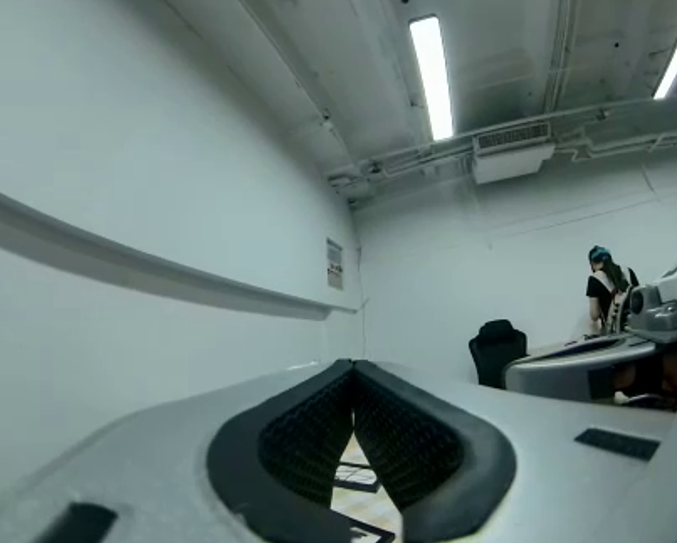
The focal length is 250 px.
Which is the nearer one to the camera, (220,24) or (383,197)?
(220,24)

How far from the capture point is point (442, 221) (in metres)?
2.96

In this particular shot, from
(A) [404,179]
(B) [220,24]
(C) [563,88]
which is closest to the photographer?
(B) [220,24]

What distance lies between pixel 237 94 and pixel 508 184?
3.15 metres

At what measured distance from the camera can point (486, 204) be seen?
2772mm

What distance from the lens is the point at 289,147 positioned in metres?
2.19

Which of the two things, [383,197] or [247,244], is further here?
[383,197]

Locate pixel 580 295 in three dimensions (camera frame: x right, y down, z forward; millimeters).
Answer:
(2660, 346, 2157)

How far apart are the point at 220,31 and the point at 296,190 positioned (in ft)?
4.66

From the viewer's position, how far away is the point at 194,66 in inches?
47.41

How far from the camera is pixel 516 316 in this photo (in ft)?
8.00

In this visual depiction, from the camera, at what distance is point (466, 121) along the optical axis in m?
2.36

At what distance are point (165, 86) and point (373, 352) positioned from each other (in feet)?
10.19

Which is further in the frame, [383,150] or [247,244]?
[383,150]

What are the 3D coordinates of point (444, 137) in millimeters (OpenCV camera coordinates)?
(930, -1167, 1917)

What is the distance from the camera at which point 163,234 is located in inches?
42.24

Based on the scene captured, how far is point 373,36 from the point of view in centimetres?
145.3

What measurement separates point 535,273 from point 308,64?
3.14 metres

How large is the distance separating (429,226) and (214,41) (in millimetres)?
2893

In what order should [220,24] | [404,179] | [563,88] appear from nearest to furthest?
[220,24]
[563,88]
[404,179]

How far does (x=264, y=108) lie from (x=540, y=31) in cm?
258.6

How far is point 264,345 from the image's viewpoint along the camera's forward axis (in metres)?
1.79

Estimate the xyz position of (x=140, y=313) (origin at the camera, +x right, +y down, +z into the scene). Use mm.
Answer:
(-941, 222, 1050)
